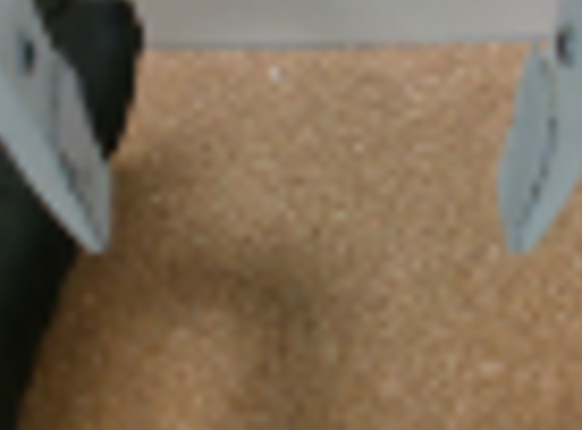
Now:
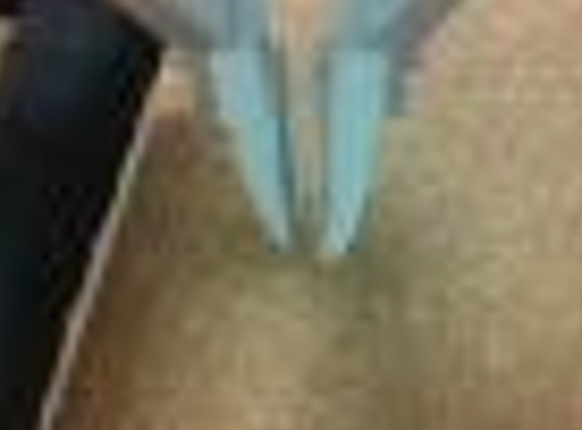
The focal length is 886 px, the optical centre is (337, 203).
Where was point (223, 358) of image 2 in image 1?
[154, 382]
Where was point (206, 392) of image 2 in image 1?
[138, 411]
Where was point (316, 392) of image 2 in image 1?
[234, 413]
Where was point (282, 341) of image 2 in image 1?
[207, 368]
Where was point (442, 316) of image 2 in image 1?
[345, 350]
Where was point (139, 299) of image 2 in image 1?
[81, 328]
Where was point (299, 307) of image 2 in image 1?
[223, 339]
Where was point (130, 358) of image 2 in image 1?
[72, 381]
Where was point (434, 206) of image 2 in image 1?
[344, 255]
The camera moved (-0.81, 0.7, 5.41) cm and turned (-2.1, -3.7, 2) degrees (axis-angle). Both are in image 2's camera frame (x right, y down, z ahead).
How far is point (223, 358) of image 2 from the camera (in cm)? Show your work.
Same point in image 1: (154, 382)
Lens distortion: small
Corrected for the turn = (154, 382) rotated by (2.1, 3.7, -2) degrees = (220, 352)
Shift in y = 352 - 358 = -6 px, too small to triangulate
Estimated depth ~ 31.6 cm
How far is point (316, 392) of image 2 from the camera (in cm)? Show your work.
Same point in image 1: (234, 413)
Lens distortion: small
Corrected for the turn = (234, 413) rotated by (2.1, 3.7, -2) degrees = (299, 380)
Shift in x = 299 - 316 = -17 px
Pixels from centre = 299 - 337 = -38 px
Depth = (focal length * move right - pixels from centre * move ahead) / shift = (886 * (-0.81) - (-38) * 5.41) / (-17) = (-717.66 - (-205.58)) / (-17) = -512.08 / (-17) = 30.1 cm
